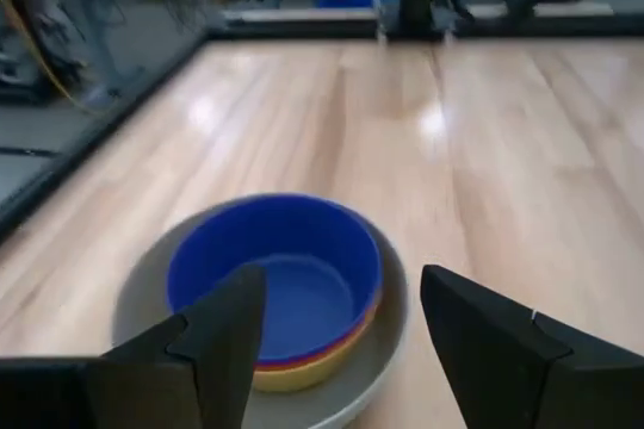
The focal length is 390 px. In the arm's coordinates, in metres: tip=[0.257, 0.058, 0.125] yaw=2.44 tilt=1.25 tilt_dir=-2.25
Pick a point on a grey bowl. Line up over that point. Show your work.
Grey bowl: at (385, 356)
Going straight down, the gripper lands at: (350, 405)
Offset right in the image ≈ 0.017 m
Offset up in the image ≈ 0.021 m
Image right, in the arm's axes = (cos(yaw), sin(yaw)) = (cos(2.44), sin(2.44)) = (-0.764, 0.645)
Image up, in the arm's axes = (-sin(yaw), cos(yaw)) = (-0.645, -0.764)
Move = offset right * image right + offset up * image up = 0.017 * (-0.764, 0.645) + 0.021 * (-0.645, -0.764) = (-0.027, -0.005) m
Goal = tip + move = (0.257, 0.058) + (-0.027, -0.005) = (0.230, 0.053) m
Distance to move = sqrt((-0.027)^2 + (-0.005)^2) = 0.027 m
Lined up before moving (within 0.02 m)? 0.027 >= 0.02, so no
